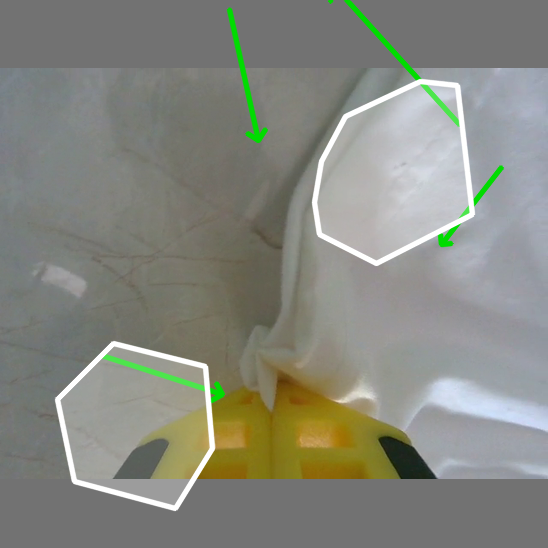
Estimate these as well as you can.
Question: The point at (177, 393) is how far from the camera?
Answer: around 8.9 centimeters

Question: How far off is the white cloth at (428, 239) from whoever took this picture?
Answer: around 9.0 centimeters

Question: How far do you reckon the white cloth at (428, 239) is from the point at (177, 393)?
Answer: around 7.9 centimeters

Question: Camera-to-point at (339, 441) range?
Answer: around 7.0 centimeters

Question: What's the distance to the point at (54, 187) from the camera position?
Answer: around 6.6 centimeters

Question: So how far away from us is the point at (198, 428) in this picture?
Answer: around 6.7 centimeters

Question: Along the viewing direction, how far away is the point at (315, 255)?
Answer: around 8.3 centimeters

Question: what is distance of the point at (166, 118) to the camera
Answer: around 6.7 centimeters

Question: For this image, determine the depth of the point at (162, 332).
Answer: around 8.2 centimeters

